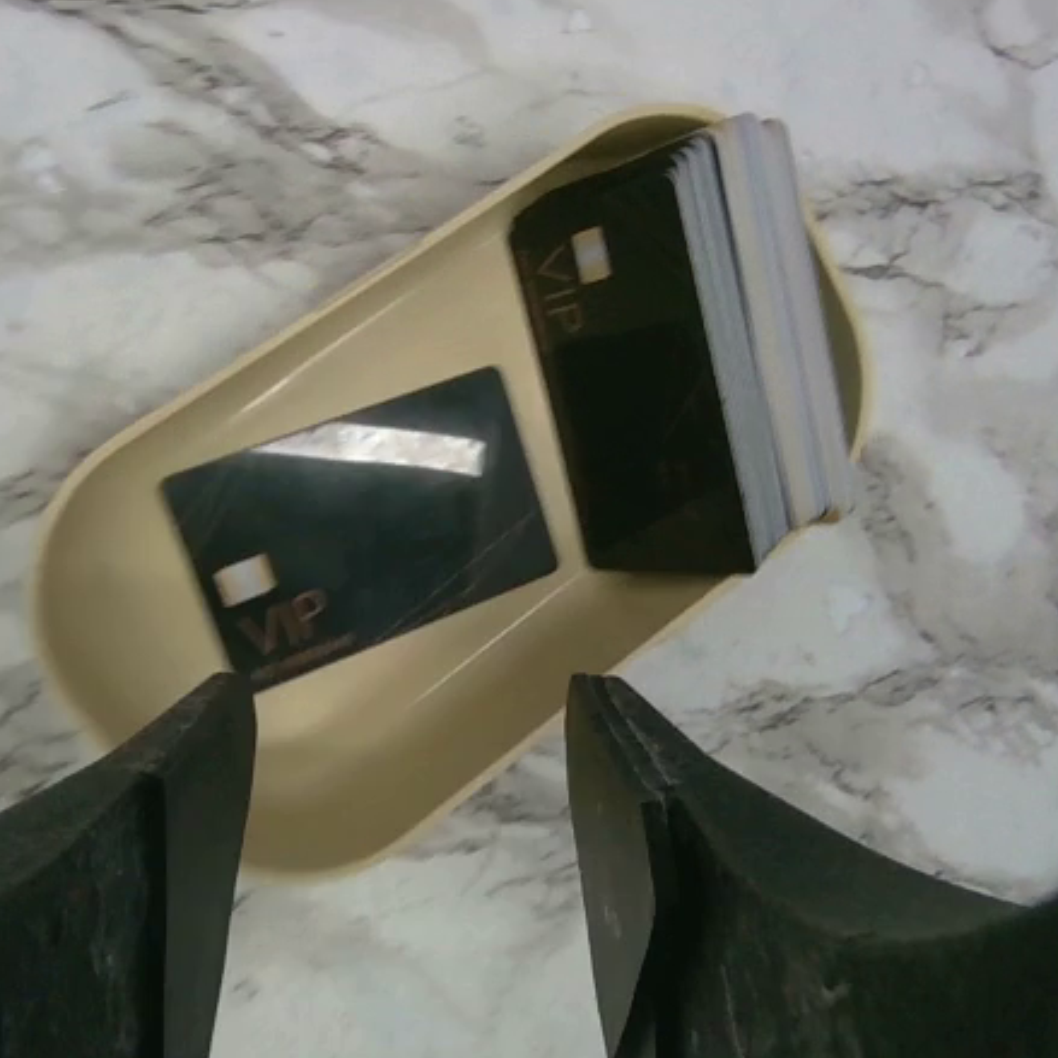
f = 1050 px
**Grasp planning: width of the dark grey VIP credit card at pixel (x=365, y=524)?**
5 cm.

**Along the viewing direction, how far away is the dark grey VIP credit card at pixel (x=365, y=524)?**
25 cm.

